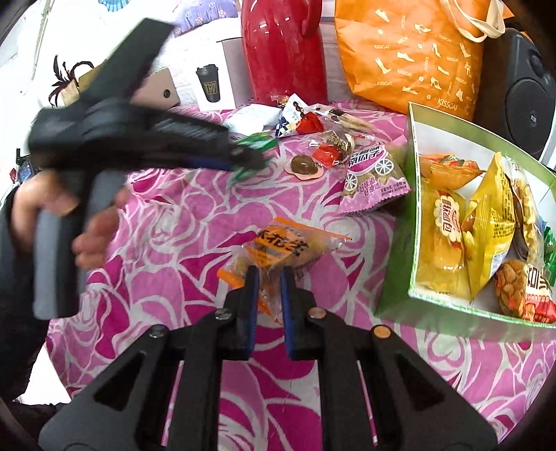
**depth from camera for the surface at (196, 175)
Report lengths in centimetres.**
Approx. 25.7 cm.

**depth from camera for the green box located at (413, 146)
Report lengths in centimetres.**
Approx. 13.6 cm.

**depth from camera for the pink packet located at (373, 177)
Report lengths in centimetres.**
Approx. 15.4 cm.

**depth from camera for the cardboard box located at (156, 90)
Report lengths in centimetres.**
Approx. 43.8 cm.

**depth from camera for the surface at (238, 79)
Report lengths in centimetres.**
Approx. 35.5 cm.

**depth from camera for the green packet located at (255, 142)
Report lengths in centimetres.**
Approx. 18.6 cm.

